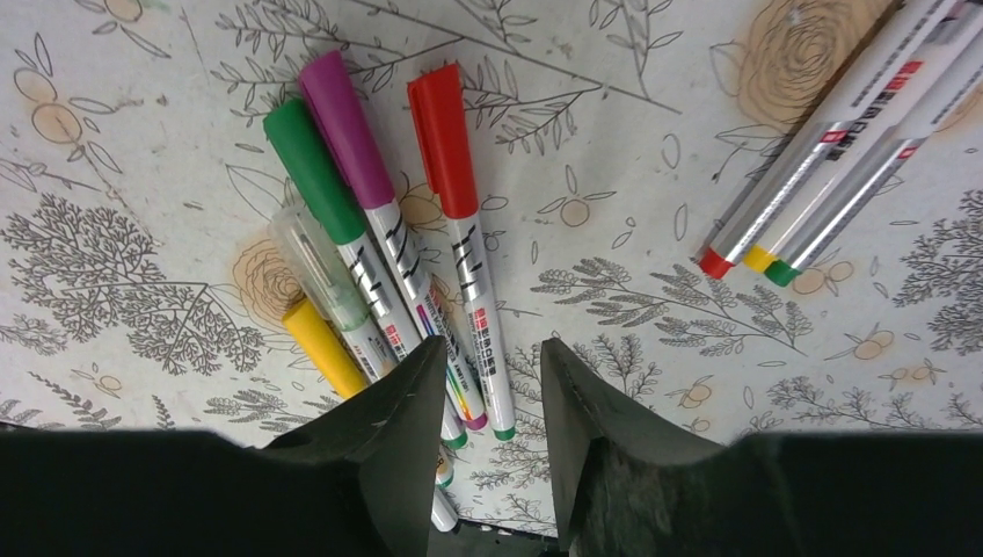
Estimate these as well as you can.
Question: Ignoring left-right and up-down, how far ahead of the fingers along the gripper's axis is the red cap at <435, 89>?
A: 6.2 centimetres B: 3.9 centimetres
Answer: B

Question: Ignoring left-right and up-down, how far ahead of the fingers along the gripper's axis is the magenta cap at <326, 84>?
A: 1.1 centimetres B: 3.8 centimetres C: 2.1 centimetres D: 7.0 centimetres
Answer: B

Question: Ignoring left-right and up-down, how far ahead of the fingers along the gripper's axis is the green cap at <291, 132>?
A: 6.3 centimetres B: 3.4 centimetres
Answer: B

